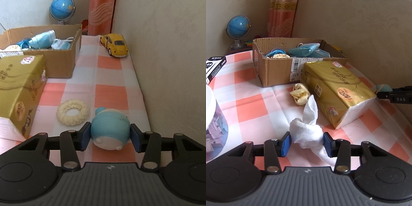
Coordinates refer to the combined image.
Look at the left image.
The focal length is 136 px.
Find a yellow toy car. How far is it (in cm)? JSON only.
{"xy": [115, 45], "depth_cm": 32.1}
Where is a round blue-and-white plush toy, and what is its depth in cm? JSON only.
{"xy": [110, 127], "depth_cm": 12.1}
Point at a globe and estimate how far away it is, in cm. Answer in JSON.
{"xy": [62, 7], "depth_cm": 80.0}
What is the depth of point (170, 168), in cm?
5.2
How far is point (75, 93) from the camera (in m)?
0.227
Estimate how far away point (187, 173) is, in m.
0.046
